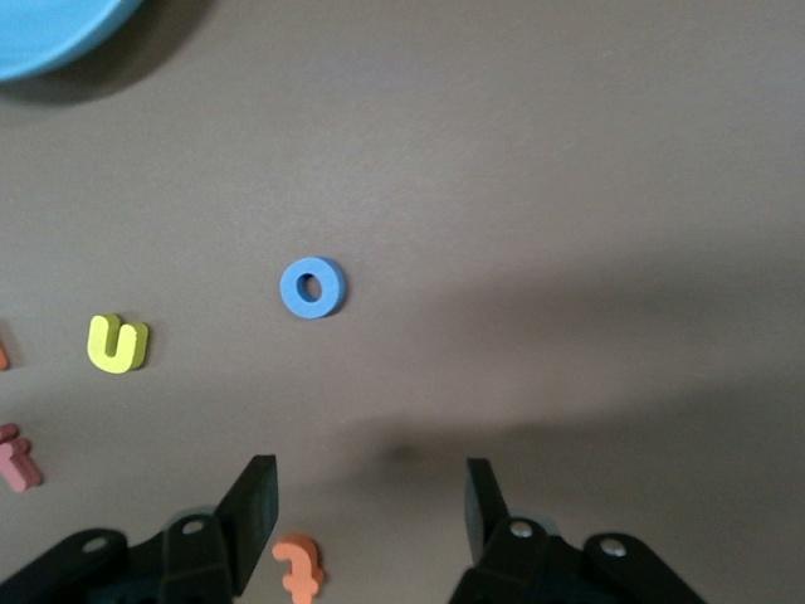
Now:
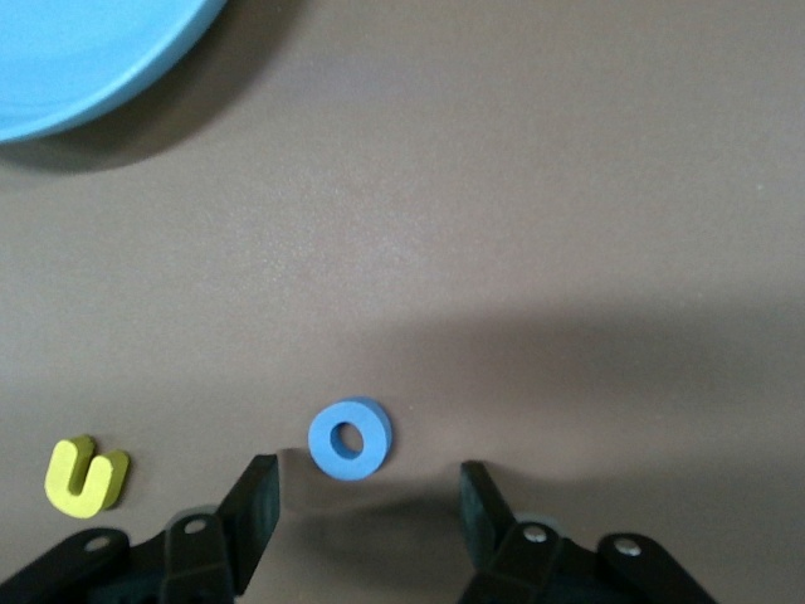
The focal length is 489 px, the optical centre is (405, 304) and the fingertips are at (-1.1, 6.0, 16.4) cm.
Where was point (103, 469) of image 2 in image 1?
[130, 334]
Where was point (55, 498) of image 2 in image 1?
[97, 361]
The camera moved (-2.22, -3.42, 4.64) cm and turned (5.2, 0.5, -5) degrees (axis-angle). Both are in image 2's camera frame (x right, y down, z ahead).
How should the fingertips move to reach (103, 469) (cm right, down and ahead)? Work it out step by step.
Same point in image 1: (130, 334)
Lens distortion: small
Without the rotation = (130, 334) rotated by (-5.2, -0.5, 5) degrees = (119, 354)
Shift in y = 354 − 469 = -115 px
Pixels from centre = 354 − 304 = 50 px
Depth = (focal length × move down − pixels from centre × move ahead) / shift = (489 × (-3.42) − 50 × 4.64) / (-115) = (-1672.38 − 232) / (-115) = -1904.38 / (-115) = 16.6 cm
Right of the camera ≈ -10.4 cm
Down from the camera ≈ 5.7 cm
From the fingertips = (right, down, depth) − fingertips = (-10.4, 5.7, 16.6) − (-1.1, 6.0, 16.4) = (-9.3, -0.3, 0.2) cm
Between the fingers? no
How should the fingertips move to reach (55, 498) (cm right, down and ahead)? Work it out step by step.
Same point in image 1: (97, 361)
Lens distortion: small
Without the rotation = (97, 361) rotated by (-5.2, -0.5, 5) degrees = (81, 379)
Shift in y = 379 − 498 = -119 px
Pixels from centre = 379 − 304 = 75 px
Depth = (focal length × move down − pixels from centre × move ahead) / shift = (489 × (-3.42) − 75 × 4.64) / (-119) = (-1672.38 − 348) / (-119) = -2020.38 / (-119) = 17.0 cm
Right of the camera ≈ -12.3 cm
Down from the camera ≈ 6.9 cm
From the fingertips = (right, down, depth) − fingertips = (-12.3, 6.9, 17.0) − (-1.1, 6.0, 16.4) = (-11.2, 0.9, 0.6) cm
Between the fingers? no
